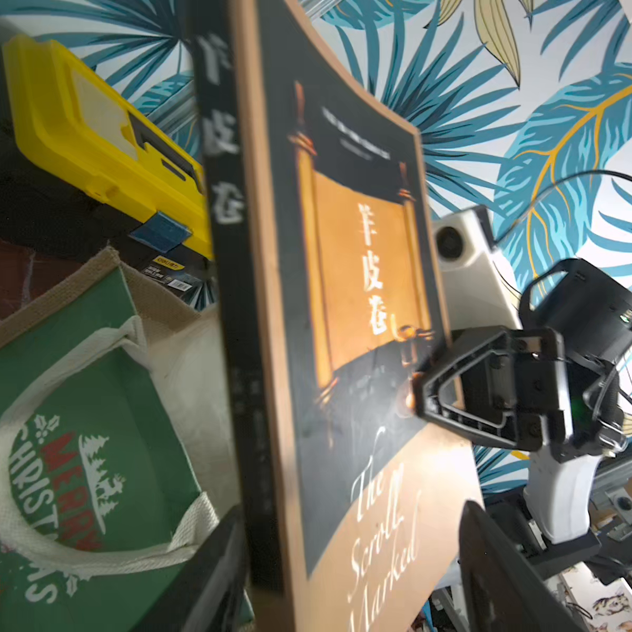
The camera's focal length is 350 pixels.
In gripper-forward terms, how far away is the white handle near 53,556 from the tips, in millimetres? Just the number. 71
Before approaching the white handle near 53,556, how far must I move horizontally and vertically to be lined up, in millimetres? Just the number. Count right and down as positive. (-187, 138)
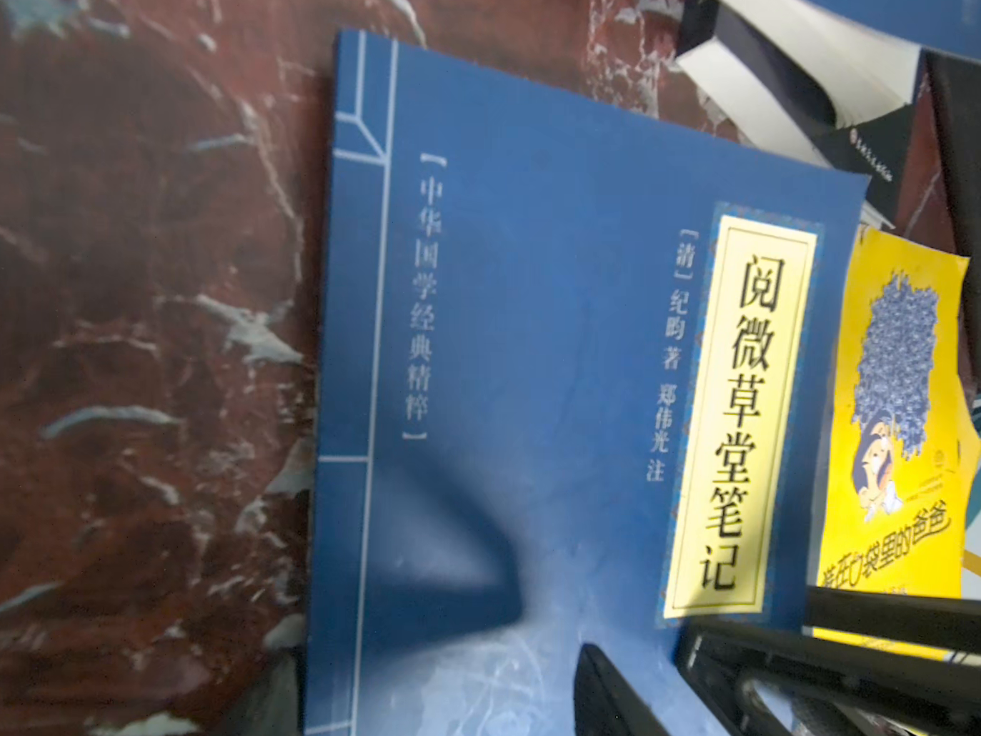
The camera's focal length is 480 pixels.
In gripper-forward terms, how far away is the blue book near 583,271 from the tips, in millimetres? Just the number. 37
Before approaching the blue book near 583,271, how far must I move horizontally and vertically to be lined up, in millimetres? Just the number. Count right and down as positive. (30, -64)
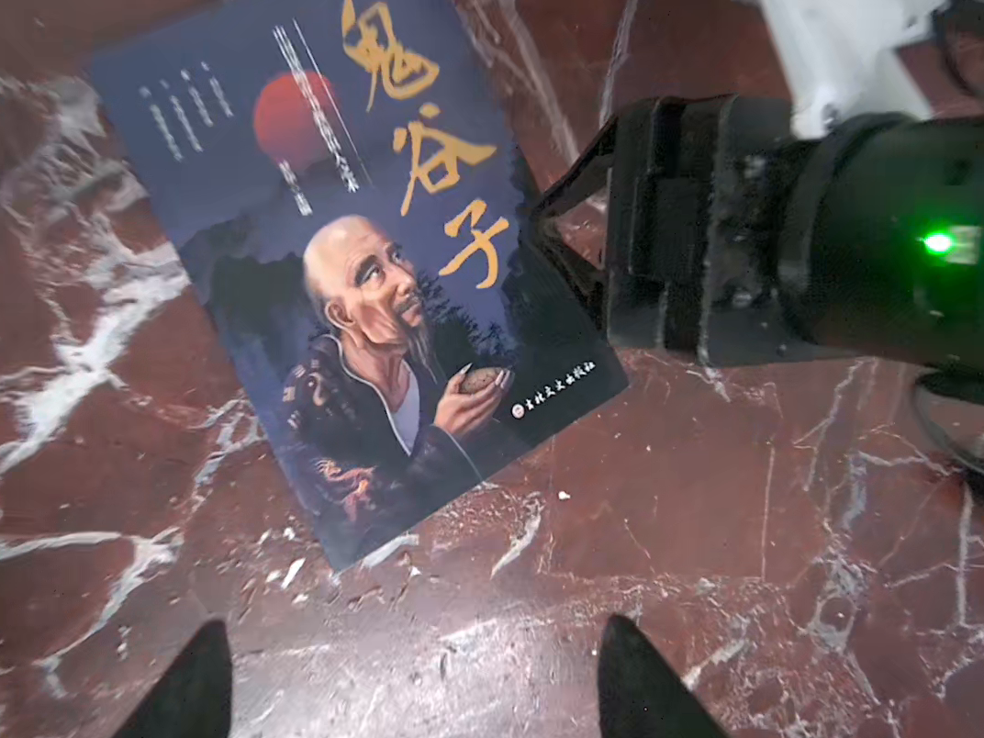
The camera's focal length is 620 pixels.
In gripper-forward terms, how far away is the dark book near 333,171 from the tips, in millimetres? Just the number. 185
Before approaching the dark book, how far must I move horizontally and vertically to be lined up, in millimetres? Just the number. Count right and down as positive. (-33, -16)
